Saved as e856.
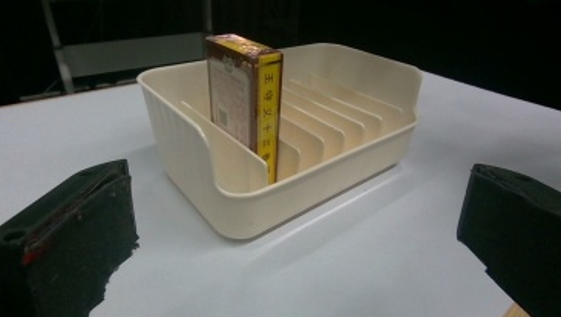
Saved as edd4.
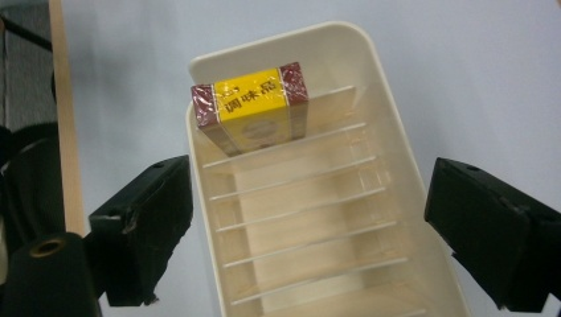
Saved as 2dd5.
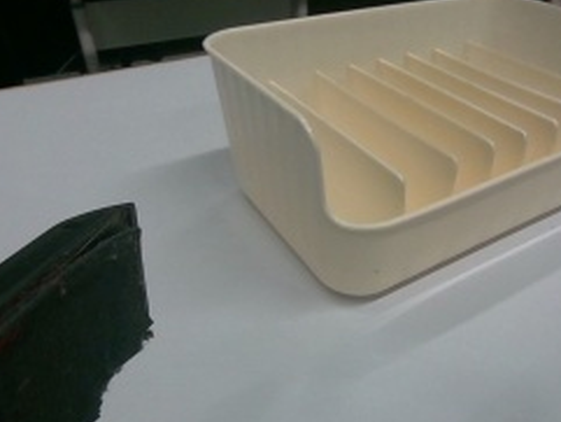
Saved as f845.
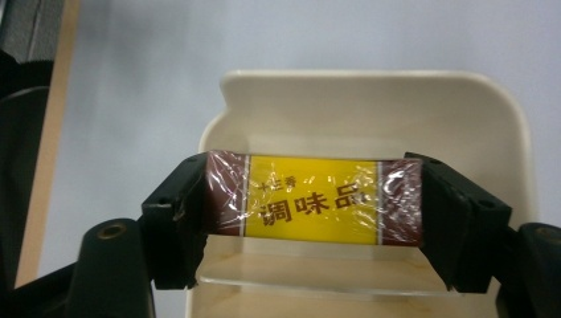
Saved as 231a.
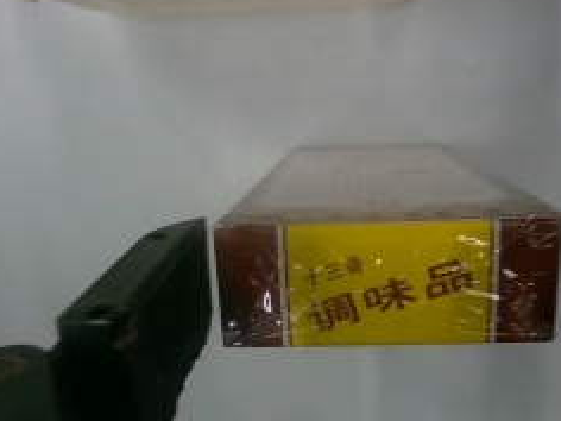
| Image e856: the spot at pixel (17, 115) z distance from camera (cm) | 39 |
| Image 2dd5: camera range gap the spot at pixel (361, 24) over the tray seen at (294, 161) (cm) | 10 |
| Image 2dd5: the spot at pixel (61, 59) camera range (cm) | 168 |
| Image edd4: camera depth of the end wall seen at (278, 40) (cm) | 20 |
